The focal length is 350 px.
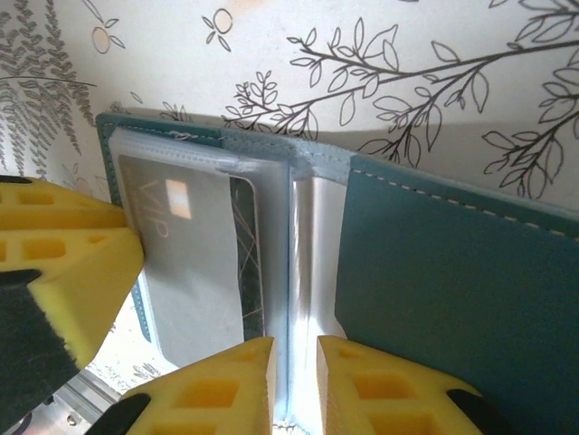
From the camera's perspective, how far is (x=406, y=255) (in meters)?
0.072

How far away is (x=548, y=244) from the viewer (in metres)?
0.057

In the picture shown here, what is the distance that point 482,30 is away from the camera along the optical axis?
61 millimetres

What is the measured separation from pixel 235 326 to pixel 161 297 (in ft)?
0.120

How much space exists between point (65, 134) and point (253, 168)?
10.7 cm

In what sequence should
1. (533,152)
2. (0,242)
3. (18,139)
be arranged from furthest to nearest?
(18,139) → (0,242) → (533,152)

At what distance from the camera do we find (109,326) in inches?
4.27

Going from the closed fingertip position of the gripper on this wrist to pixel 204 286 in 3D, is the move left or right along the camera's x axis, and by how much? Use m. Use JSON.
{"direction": "left", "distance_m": 0.029}

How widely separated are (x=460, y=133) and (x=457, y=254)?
24 mm

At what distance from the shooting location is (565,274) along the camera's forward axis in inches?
2.22

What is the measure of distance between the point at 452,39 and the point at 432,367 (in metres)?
0.066

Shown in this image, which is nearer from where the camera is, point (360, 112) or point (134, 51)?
point (360, 112)

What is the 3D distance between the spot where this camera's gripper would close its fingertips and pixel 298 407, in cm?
3.6

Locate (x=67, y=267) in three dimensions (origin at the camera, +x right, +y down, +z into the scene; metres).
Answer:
(-0.059, 0.013, 0.092)

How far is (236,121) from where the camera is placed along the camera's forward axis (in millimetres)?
97

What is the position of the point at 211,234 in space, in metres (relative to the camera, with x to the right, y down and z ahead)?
(-0.023, 0.005, 0.098)

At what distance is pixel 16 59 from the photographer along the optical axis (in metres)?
0.144

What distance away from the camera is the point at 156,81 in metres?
0.107

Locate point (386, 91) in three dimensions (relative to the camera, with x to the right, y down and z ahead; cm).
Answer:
(2.0, -2.6, 7.4)

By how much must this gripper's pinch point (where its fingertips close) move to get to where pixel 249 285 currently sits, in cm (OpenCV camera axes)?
(-1.3, -1.6, 0.6)

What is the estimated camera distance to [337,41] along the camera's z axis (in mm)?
75

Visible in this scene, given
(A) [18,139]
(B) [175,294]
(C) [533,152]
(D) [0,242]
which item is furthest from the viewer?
(A) [18,139]

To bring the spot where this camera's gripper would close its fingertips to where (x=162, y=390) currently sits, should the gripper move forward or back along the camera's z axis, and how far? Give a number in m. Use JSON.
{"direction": "back", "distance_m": 0.029}

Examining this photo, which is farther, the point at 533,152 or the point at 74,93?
the point at 74,93

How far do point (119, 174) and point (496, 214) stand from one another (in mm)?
106
